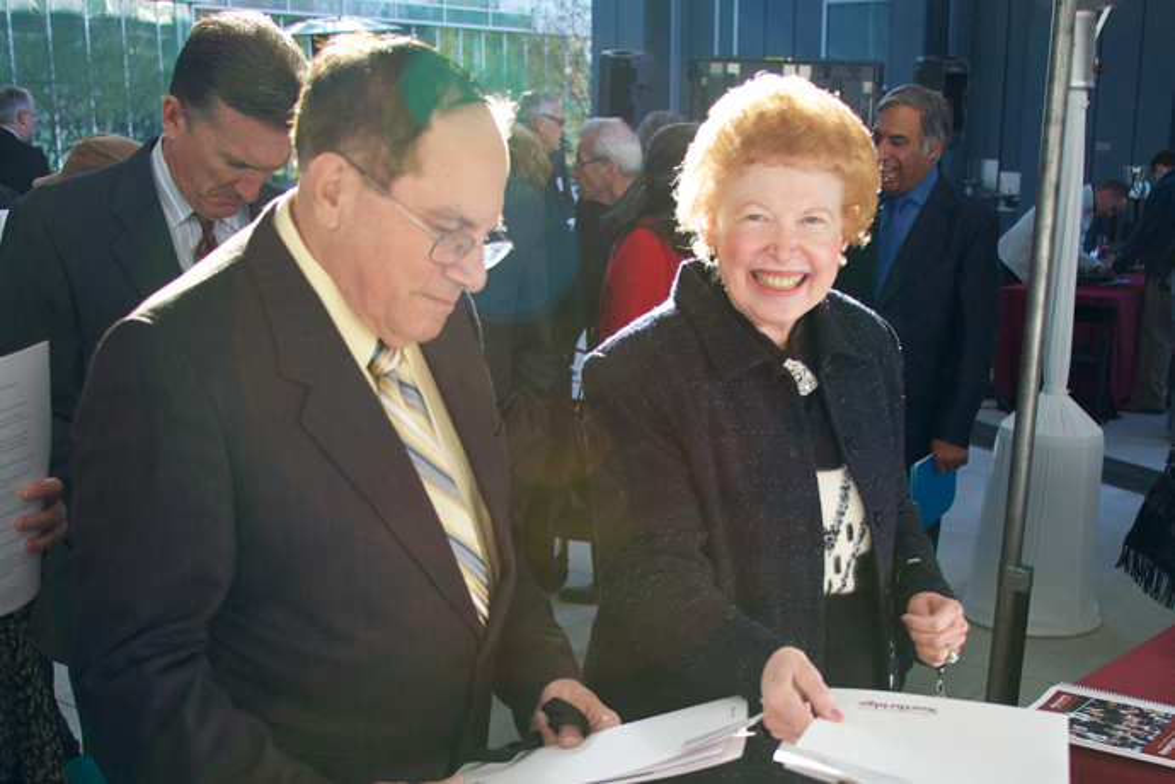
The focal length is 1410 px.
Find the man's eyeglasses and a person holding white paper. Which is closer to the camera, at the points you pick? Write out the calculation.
Man's eyeglasses: pixel (448, 239), depth: about 138.6 cm
Person holding white paper: pixel (763, 443), depth: about 168.5 cm
Depths: 138.6 < 168.5
Closer: man's eyeglasses
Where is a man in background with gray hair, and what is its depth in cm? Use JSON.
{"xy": [928, 276], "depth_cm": 297.6}
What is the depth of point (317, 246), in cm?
140.7
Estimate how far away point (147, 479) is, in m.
1.278
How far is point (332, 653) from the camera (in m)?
1.379
